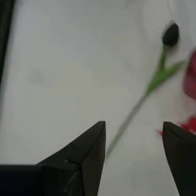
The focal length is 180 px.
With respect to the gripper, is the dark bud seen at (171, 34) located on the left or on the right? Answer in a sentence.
I'd say right.
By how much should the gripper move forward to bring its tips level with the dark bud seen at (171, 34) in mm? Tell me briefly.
Around 268 mm forward.
